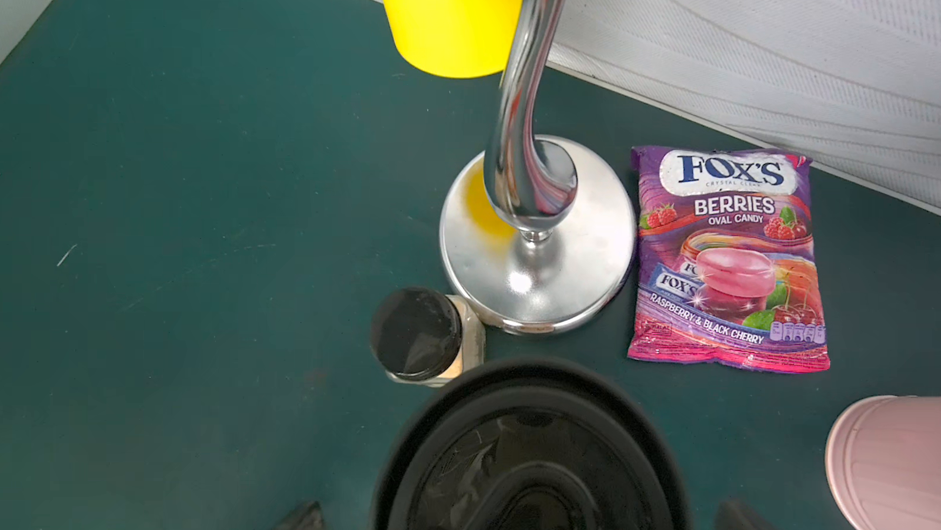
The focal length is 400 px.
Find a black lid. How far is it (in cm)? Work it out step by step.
Pixel: (417, 325)
Opposite edges: (370, 334), (461, 334)
Size in pixels = 461 - 370 = 91 px
Actual size ~ 4.4 cm
Depth = focal length * actual size / size in pixels = 400 * 4.4 / 91 = 19.3 cm
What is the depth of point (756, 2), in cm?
24.8
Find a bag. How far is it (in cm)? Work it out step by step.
Pixel: (731, 305)
Opposite edges: (728, 364), (733, 152)
Size in pixels = sqrt((733 - 728)**2 + (364 - 152)**2) = 212 px
Actual size ~ 14.6 cm
Depth = focal length * actual size / size in pixels = 400 * 14.6 / 212 = 27.5 cm
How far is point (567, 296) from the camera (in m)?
0.28
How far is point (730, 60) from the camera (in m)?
0.29
